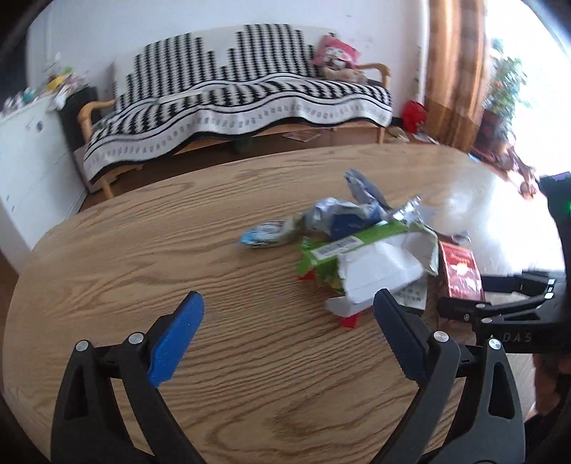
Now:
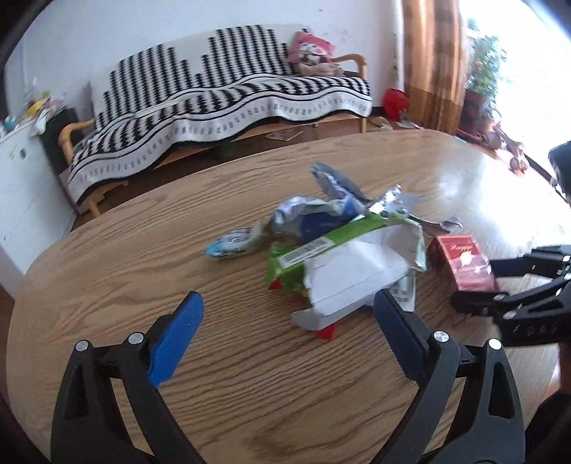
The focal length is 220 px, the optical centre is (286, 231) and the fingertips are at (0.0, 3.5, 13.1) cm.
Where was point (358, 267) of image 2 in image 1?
[382, 265]
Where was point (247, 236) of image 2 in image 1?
[280, 229]
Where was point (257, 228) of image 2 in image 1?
[290, 223]
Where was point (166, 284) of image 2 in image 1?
[194, 268]
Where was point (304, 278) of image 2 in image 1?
[338, 270]
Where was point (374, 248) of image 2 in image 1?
[396, 251]
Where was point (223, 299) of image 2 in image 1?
[255, 285]
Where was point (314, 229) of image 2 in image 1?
[344, 229]
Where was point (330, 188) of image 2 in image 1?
[360, 194]
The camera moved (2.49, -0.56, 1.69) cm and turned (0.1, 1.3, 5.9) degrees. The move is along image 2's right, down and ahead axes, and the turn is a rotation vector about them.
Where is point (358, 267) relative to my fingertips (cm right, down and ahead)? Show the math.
In image 1: (382, 265)
Lens distortion: too large to triangulate
Depth by eye: about 13.9 cm
Right of the camera: about 4.8 cm
Down from the camera: about 2.4 cm
Offset = (right, down, depth) - fingertips = (4.8, 2.4, 13.9) - (0.0, 3.5, 13.1) = (4.8, -1.1, 0.8) cm
Would closing now pinch that exact spot? maybe
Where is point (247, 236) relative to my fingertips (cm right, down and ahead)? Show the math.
In image 1: (280, 229)
Lens distortion: small
Corrected for the turn = (280, 229) rotated by (-0.1, -1.3, -5.9) degrees = (275, 230)
Parallax in x = 275 - 247 = 28 px
Pixels from centre = 275 - 286 = -11 px
Depth = (focal length * move right - pixels from centre * move ahead) / parallax = (220 * 2.49 - (-11) * 1.69) / 28 = (547.8 - (-18.59)) / 28 = 566.39 / 28 = 20.2 cm
Right of the camera = (x - centre x) * depth / focal length = (247 - 286) * 20.2 / 220 = -3.6 cm
Down from the camera = (y - centre y) * depth / focal length = (236 - 231) * 20.2 / 220 = 0.5 cm
Offset = (right, down, depth) - fingertips = (-3.6, 0.5, 20.2) - (0.0, 3.5, 13.1) = (-3.6, -3.0, 7.1) cm
Would closing now pinch that exact spot? no
